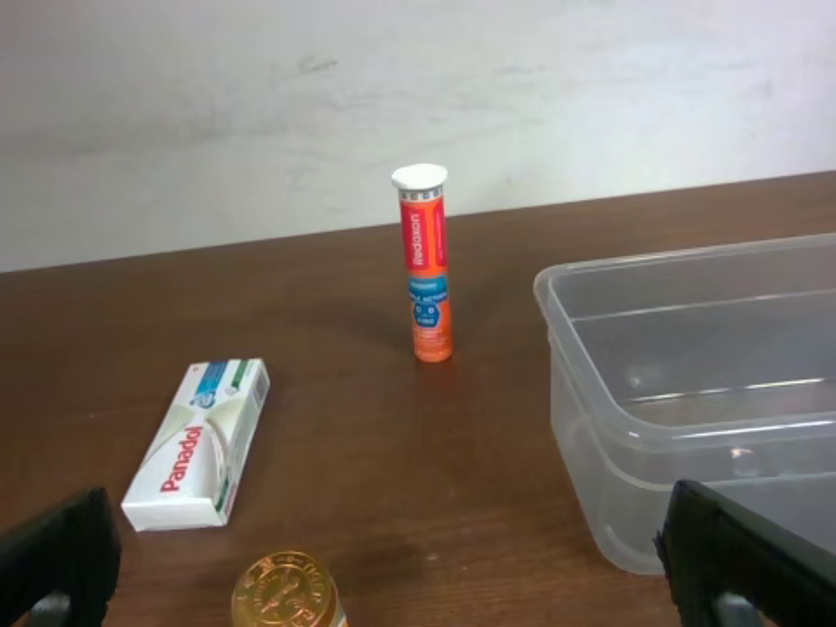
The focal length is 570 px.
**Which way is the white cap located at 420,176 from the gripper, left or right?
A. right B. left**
A

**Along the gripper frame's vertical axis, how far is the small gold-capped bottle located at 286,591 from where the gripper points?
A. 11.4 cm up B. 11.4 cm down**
B

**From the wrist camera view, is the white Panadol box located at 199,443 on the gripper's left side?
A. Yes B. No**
A

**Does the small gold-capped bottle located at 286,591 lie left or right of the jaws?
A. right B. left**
B

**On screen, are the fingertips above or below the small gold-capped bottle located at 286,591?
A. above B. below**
A

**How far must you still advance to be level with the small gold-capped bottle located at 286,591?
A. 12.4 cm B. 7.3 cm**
B

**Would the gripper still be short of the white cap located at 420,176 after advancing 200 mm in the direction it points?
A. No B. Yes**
B

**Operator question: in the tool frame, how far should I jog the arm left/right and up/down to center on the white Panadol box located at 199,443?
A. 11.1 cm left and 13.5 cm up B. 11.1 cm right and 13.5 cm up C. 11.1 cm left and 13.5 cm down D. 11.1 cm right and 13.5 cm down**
C

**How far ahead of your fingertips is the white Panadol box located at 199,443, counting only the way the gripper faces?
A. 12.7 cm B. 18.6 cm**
B

